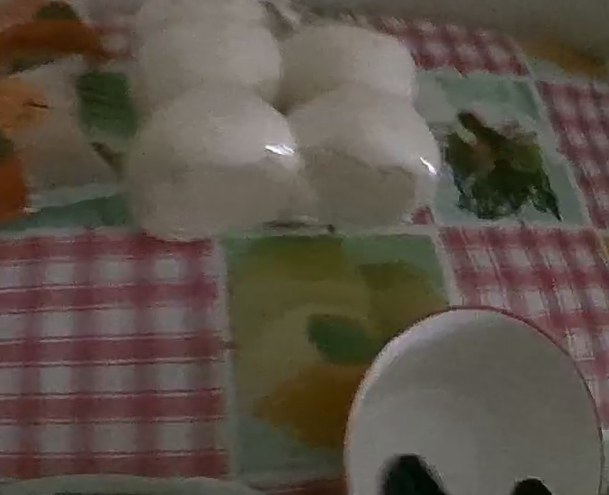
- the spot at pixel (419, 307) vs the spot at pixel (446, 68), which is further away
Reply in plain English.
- I think the spot at pixel (446, 68).
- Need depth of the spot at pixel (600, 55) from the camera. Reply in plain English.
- Approximately 47.2 centimeters.
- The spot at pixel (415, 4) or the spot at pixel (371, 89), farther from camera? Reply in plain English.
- The spot at pixel (415, 4) is further away.
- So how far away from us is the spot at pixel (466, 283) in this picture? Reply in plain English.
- The depth is 28.7 centimeters.
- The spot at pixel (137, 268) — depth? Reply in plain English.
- I'd say 25.3 centimeters.
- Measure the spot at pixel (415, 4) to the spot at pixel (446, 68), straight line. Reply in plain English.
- Close to 8.0 centimeters.
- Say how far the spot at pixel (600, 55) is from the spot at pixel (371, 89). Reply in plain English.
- Around 37.3 centimeters, point to point.
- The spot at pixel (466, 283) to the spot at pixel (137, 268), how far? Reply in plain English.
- roughly 17.0 centimeters
